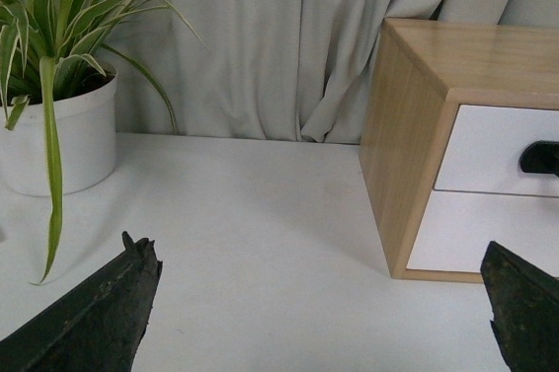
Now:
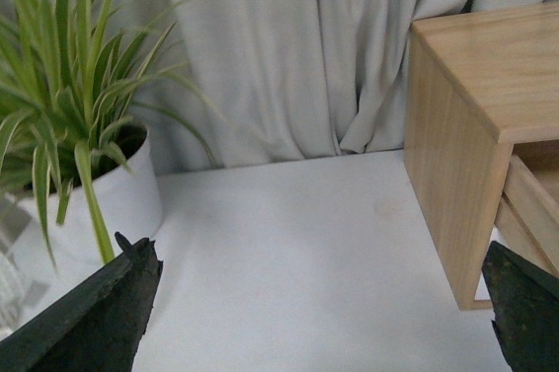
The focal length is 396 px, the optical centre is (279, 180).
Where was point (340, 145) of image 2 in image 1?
[301, 131]
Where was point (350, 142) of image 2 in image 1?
[311, 128]
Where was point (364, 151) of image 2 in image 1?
[323, 140]
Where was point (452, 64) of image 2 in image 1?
[415, 47]
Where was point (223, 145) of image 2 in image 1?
[188, 110]
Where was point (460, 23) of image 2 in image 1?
[427, 25]
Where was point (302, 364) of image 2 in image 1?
[235, 307]
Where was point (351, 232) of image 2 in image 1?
[300, 204]
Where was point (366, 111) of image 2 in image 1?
[332, 97]
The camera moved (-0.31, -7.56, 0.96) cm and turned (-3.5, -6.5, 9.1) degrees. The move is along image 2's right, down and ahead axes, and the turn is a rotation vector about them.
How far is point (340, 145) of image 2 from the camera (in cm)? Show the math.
In image 1: (301, 131)
Lens distortion: small
Corrected for the turn = (301, 131) rotated by (3.5, 6.5, -9.1) degrees = (337, 99)
Disparity in y = 99 − 145 = -46 px
Pixels from centre = 99 − 180 = -81 px
Depth = (focal length × move down − pixels from centre × move ahead) ÷ disparity = (396 × (-7.56) − (-81) × 0.96) ÷ (-46) = (-2993.76 − (-77.76)) ÷ (-46) = -2916 ÷ (-46) = 63.4 cm
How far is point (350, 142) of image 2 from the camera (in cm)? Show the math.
In image 1: (311, 128)
Lens distortion: small
Corrected for the turn = (311, 128) rotated by (3.5, 6.5, -9.1) degrees = (346, 94)
Disparity in y = 94 − 142 = -48 px
Pixels from centre = 94 − 180 = -86 px
Depth = (focal length × move down − pixels from centre × move ahead) ÷ disparity = (396 × (-7.56) − (-86) × 0.96) ÷ (-48) = (-2993.76 − (-82.56)) ÷ (-48) = -2911.2 ÷ (-48) = 60.6 cm
